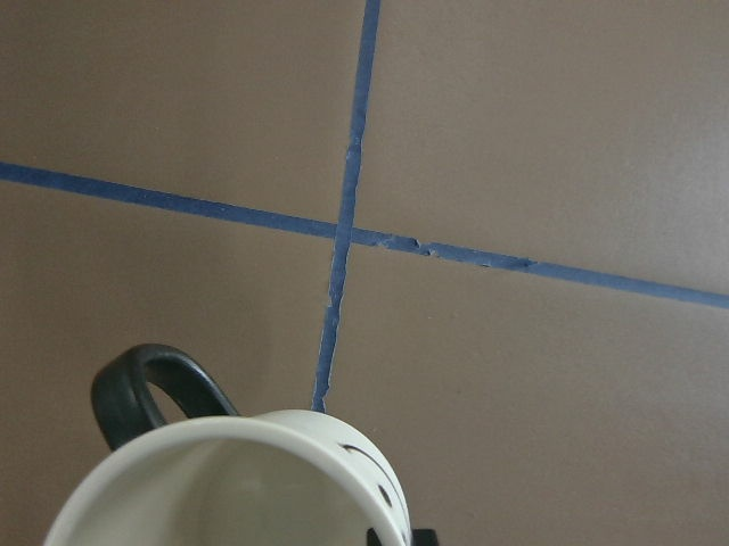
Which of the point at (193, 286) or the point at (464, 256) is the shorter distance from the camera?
The point at (193, 286)

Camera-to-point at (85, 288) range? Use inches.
~12.3 in

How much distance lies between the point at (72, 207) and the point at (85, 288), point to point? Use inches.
~1.8 in

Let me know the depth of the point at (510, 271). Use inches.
~15.4 in

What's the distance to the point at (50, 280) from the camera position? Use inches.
~12.1 in

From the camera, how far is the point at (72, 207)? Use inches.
~12.3 in

